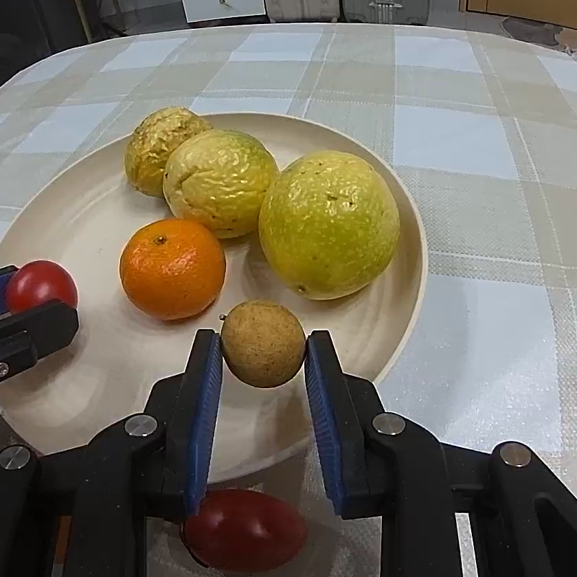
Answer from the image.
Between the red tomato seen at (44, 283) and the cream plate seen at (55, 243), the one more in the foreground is the red tomato.
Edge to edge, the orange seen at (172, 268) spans 5 cm.
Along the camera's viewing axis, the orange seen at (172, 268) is 17 cm out.
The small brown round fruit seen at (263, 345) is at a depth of 13 cm.
